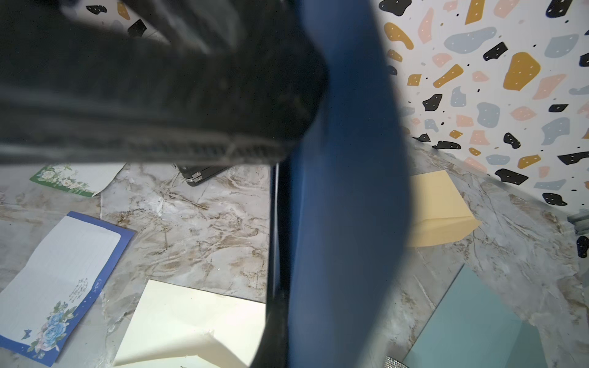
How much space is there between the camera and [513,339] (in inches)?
12.94

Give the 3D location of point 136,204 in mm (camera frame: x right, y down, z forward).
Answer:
(-270, 36, 362)

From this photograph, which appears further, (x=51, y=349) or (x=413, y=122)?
(x=413, y=122)

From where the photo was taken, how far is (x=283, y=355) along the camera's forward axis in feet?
0.20

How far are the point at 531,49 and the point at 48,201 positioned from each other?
0.82m

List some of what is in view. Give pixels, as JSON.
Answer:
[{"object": "envelope", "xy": [347, 197]}]

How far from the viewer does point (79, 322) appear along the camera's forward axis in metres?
0.28

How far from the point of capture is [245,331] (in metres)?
0.30

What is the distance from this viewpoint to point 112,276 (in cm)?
31.2

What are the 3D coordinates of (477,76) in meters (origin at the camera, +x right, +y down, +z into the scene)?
(0.342, -0.180, 0.376)

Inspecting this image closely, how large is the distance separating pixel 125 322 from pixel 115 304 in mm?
30

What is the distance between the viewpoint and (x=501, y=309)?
347mm

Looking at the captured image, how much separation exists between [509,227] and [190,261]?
2.018 ft

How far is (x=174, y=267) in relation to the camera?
326 millimetres

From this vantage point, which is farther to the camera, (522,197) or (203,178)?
(522,197)

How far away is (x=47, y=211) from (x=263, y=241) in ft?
1.18

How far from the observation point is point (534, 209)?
44.8 centimetres

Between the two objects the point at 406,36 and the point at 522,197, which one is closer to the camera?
the point at 406,36
